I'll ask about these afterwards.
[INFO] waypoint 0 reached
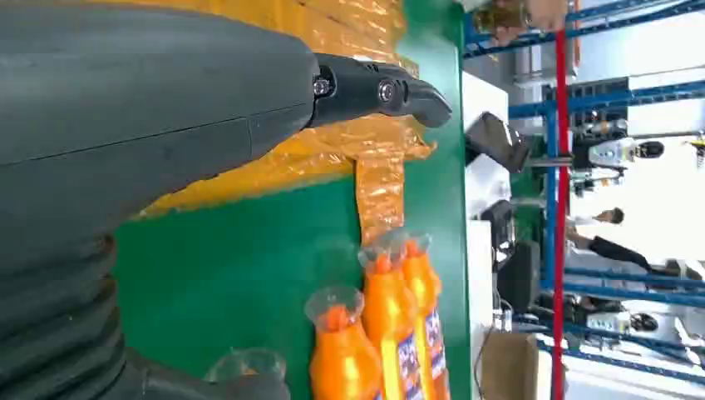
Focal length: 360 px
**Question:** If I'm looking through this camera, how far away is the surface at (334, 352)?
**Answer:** Approx. 36.8 cm.

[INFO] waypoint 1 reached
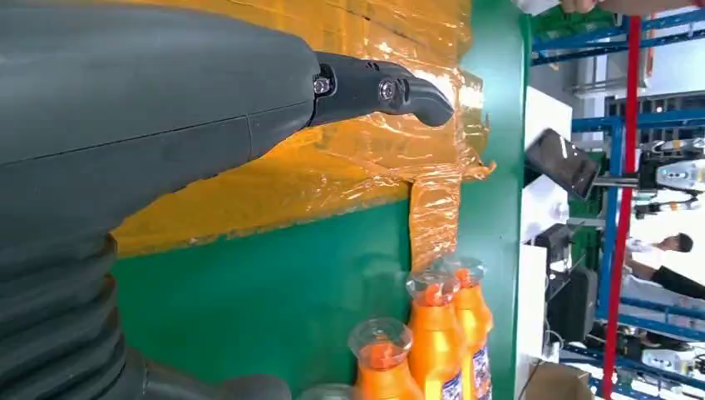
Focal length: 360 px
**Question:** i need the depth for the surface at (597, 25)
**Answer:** Approx. 205.9 cm.

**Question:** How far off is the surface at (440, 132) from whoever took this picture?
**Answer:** Approx. 46.6 cm.

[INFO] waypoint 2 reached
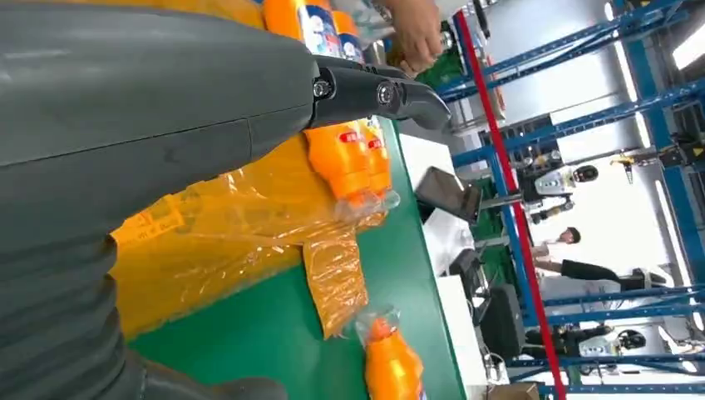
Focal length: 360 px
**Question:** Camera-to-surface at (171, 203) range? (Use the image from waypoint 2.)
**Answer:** Approx. 29.0 cm.

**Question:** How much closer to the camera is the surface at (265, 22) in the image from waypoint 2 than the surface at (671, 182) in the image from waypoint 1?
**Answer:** 253.7 cm.

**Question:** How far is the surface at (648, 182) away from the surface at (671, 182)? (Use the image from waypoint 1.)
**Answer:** Approx. 14.7 cm.

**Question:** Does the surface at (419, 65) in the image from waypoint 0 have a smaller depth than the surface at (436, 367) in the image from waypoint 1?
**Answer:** Nope.

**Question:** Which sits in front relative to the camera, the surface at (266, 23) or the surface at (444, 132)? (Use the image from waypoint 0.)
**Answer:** The surface at (266, 23).

